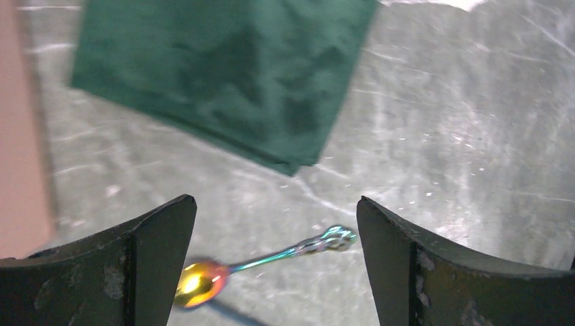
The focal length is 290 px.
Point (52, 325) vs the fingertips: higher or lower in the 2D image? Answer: lower
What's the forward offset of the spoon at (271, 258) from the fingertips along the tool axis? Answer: 32 millimeters
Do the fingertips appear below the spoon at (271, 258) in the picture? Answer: no
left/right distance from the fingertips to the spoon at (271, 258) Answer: left: 10 millimeters
